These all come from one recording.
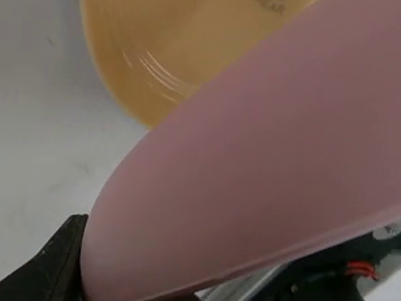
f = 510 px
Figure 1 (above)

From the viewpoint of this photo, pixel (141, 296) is 3 inches away.
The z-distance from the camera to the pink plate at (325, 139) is 3 inches.
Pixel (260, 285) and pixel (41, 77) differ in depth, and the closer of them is pixel (41, 77).
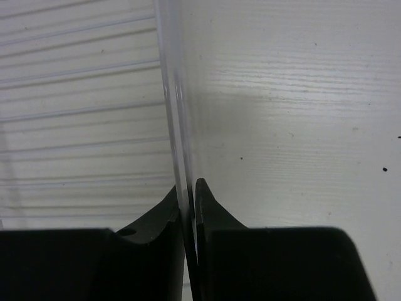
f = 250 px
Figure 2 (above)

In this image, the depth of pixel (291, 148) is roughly 8 inches.
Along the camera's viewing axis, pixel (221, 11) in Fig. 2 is 7 inches out.
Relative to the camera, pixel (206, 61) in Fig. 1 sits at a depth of 10 inches.
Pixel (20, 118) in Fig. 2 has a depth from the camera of 9 inches.
